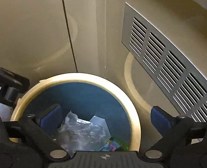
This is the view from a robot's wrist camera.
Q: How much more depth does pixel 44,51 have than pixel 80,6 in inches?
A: Approximately 2.8 inches
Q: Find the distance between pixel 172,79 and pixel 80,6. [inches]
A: Approximately 9.8 inches
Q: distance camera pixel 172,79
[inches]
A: Approximately 8.6 inches
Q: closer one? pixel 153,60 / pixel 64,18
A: Pixel 153,60
